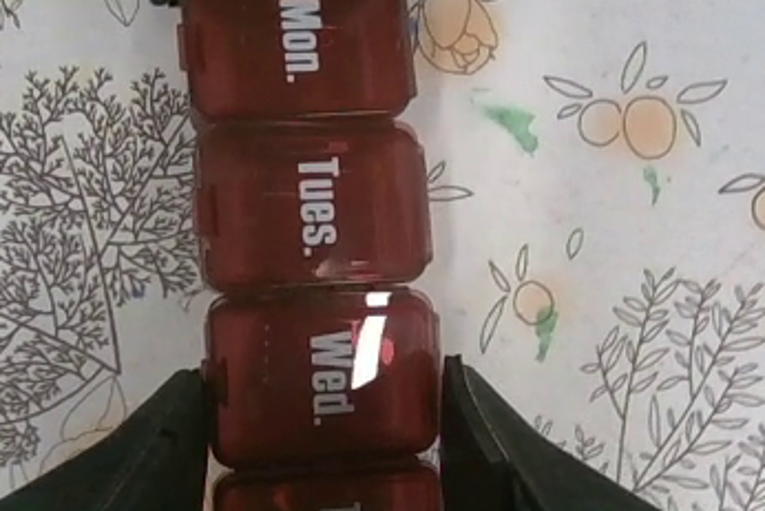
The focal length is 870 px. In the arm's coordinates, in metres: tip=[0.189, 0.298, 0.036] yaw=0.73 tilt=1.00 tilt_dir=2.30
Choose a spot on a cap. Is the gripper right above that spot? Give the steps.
Cap: at (286, 38)
Where the gripper would land: (326, 386)
Error right in the image ≈ -0.007 m
Error up in the image ≈ 0.058 m
Image right, in the arm's axes = (cos(yaw), sin(yaw)) = (cos(0.73), sin(0.73)) = (0.745, 0.667)
Image up, in the arm's axes = (-sin(yaw), cos(yaw)) = (-0.667, 0.745)
Move = error right × image right + error up × image up = -0.007 × (0.745, 0.667) + 0.058 × (-0.667, 0.745) = (-0.044, 0.039) m
Goal = tip + move = (0.189, 0.298) + (-0.044, 0.039) = (0.145, 0.337) m
Distance to move = √((-0.044)² + 0.039²) = 0.059 m
Lined up (within 0.02 m)? 0.059 ≥ 0.02, so no
